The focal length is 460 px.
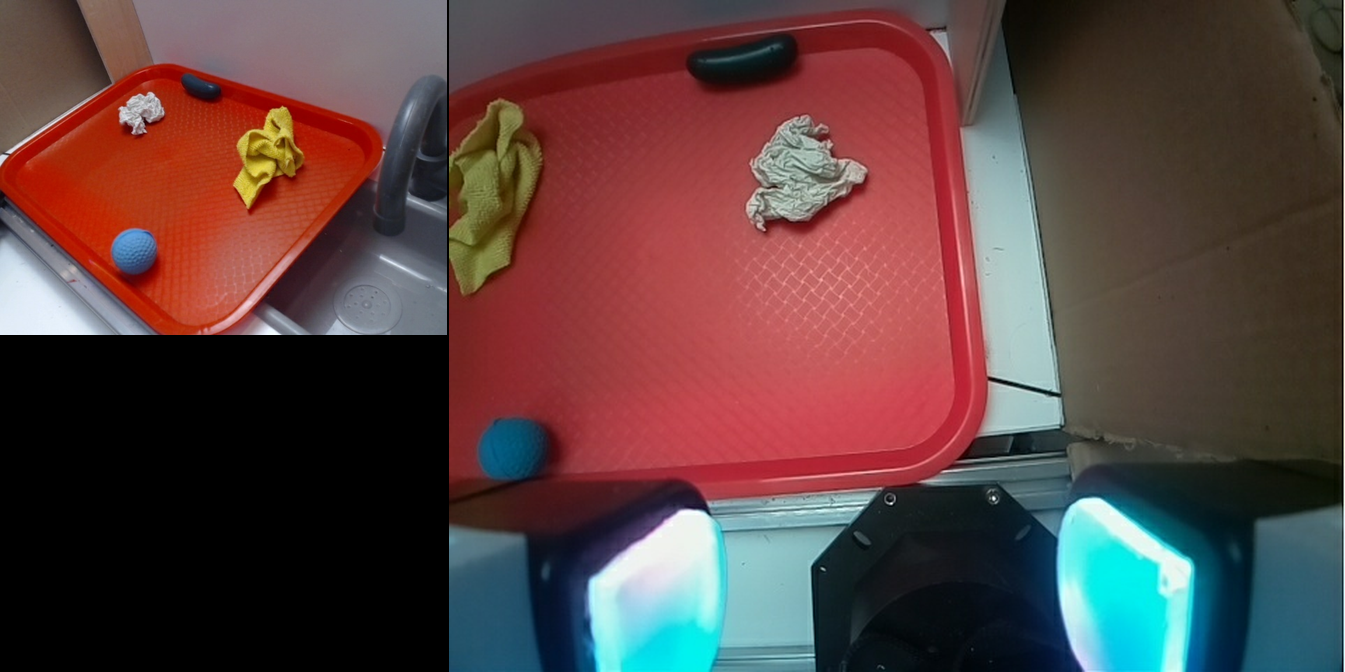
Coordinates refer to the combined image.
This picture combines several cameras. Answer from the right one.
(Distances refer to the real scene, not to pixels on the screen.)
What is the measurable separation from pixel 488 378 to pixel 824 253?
24.1cm

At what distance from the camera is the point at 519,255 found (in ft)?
0.98

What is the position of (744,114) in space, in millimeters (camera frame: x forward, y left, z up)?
(303, 87, 152)

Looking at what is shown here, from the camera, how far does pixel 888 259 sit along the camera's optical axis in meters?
0.29

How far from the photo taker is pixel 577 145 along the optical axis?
0.30m

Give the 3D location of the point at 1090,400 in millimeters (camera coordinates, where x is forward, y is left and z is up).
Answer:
(244, -116, -30)

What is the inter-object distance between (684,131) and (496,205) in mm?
136

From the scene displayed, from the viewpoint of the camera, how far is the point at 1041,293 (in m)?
0.29

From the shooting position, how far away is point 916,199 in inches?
11.72

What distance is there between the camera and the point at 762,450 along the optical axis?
0.936ft

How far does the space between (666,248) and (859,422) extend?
0.551ft

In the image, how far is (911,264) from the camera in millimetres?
294

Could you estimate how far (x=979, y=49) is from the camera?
9.23 inches

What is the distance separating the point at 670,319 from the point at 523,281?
0.359 feet

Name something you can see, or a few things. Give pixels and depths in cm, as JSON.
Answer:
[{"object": "paper wad", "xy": [799, 172], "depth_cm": 28.7}, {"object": "ball", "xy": [512, 449], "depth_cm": 26.5}, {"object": "tray", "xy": [729, 352], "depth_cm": 29.1}, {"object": "yellow cloth", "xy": [493, 190], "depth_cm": 28.5}]
